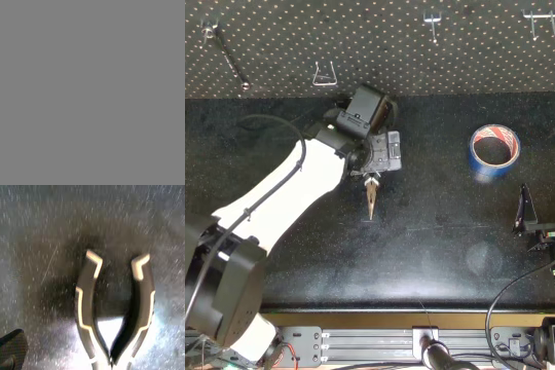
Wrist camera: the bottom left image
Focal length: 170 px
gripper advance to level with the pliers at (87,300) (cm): 2.1
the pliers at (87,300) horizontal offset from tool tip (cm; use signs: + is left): 1.2
